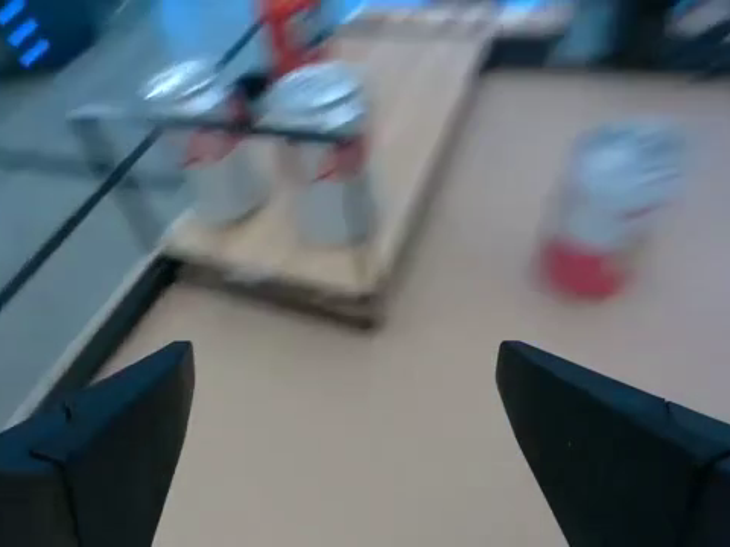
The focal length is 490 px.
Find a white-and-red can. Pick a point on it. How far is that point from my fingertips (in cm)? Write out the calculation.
Where the fingertips would meet: at (346, 364), depth ~ 11.0 cm
White-and-red can: at (625, 161), depth ~ 28.9 cm
Forward = object depth - fingertip depth = 28.9 - 11.0 = 17.9 cm
Right of the fingertips ~ 18.3 cm
Down from the fingertips ~ -8.8 cm
Distance = sqrt(forward**2 + right**2 + down**2) = sqrt(17.9**2 + 18.3**2 + (-8.8)**2) = 27.1 cm
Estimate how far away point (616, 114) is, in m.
0.496
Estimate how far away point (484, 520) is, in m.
0.291
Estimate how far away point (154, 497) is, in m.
0.085
